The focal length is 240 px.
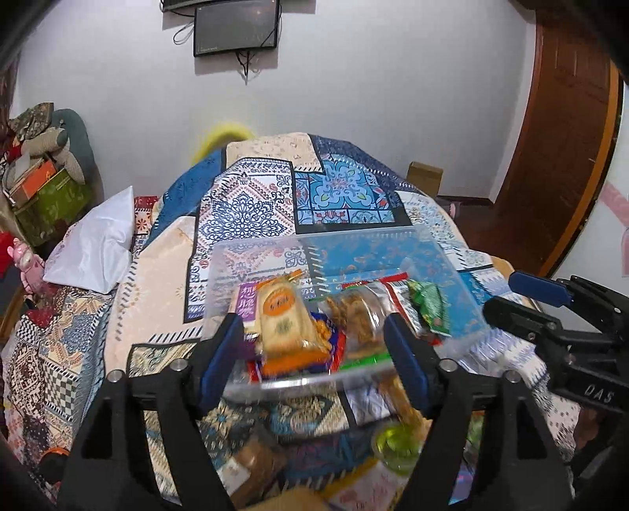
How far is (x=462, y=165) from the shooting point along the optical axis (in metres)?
1.507

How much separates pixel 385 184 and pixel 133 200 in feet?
2.520

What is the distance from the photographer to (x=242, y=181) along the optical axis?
417mm

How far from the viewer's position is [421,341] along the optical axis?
0.288ft

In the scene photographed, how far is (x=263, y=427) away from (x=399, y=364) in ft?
0.540

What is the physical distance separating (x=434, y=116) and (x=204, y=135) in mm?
1365

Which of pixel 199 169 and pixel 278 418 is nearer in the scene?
pixel 278 418

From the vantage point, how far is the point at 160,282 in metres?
0.290

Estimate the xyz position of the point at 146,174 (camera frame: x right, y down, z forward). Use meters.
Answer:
(-0.990, -0.467, 1.114)

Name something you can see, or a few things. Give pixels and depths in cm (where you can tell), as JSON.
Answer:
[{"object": "blue-and-cream patchwork quilt", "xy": [252, 204], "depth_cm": 40.5}, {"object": "clear plastic storage box", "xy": [429, 265]}, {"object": "orange-and-cream biscuit packet", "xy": [283, 318], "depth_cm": 18.5}]

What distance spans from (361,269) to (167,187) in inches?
53.56

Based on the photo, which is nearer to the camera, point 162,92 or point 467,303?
point 467,303

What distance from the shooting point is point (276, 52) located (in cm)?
86.1

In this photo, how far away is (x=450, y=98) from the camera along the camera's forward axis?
3.689 ft

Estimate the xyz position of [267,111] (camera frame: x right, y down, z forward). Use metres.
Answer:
(-0.247, -0.732, 1.074)

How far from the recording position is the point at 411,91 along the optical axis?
109.0cm

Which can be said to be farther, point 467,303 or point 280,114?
point 280,114

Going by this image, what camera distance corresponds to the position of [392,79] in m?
1.032
